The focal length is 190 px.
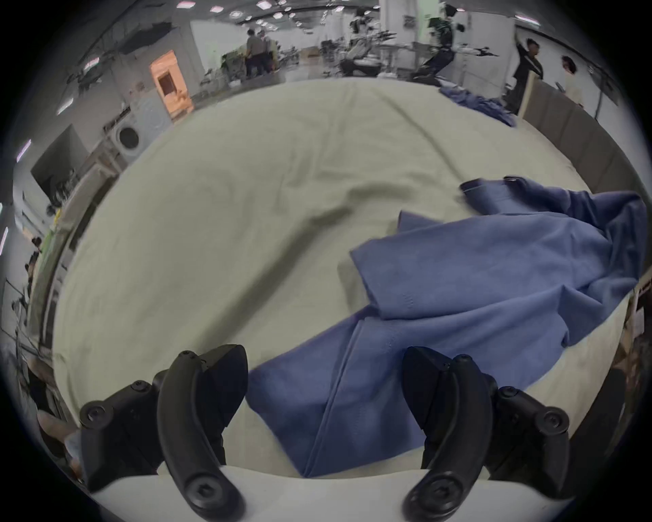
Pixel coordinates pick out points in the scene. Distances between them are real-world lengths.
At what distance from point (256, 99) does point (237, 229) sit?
58.0 centimetres

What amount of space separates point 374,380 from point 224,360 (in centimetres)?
10.2

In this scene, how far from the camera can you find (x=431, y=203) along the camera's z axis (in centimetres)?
15.6

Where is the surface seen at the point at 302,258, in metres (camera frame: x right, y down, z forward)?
(-0.017, -0.002, 0.135)

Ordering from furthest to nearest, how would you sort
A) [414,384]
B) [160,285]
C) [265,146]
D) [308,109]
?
[308,109] → [265,146] → [160,285] → [414,384]

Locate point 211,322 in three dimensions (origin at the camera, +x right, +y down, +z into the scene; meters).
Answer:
(-0.079, 0.042, 0.114)

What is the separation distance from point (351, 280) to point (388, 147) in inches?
7.42

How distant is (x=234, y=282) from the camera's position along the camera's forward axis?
12.8 centimetres

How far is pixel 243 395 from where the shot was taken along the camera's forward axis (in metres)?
0.102

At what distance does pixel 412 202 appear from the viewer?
157 mm

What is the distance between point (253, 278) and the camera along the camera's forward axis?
12.9 centimetres

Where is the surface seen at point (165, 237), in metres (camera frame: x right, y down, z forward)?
(-0.176, -0.027, 0.163)

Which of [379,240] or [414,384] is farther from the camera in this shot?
[379,240]

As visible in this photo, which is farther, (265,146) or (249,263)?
(265,146)

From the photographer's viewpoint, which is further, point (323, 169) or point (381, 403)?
point (323, 169)

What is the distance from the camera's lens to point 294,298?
0.121 meters

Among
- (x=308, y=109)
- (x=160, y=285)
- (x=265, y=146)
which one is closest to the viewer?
(x=160, y=285)

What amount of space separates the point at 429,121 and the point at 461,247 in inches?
11.44

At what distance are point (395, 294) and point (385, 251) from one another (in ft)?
0.130

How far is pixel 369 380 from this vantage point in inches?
4.62

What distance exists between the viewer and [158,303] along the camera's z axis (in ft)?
0.408

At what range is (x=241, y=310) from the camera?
0.386 feet

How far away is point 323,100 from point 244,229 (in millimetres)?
402
